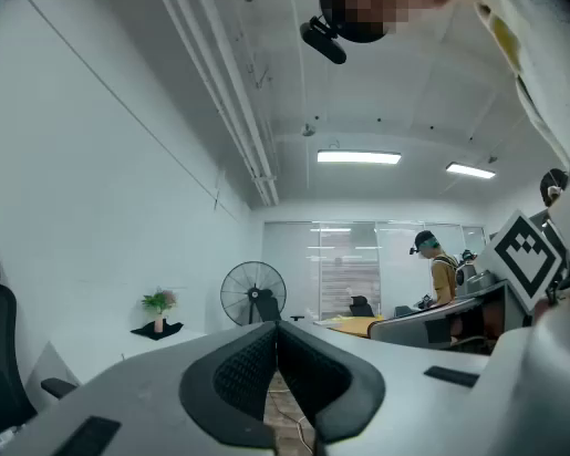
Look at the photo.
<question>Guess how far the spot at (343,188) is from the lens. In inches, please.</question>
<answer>Estimated at 128.5 inches.</answer>
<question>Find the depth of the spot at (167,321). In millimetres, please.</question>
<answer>Close to 1035 millimetres.</answer>
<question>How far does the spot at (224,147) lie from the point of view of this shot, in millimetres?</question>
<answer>Approximately 2140 millimetres.</answer>
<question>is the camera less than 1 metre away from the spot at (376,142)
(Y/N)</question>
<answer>N</answer>
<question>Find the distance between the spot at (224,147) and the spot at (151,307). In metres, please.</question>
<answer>About 2.090 metres, straight-line.</answer>
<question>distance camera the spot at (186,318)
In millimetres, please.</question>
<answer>It's about 1273 millimetres away.</answer>
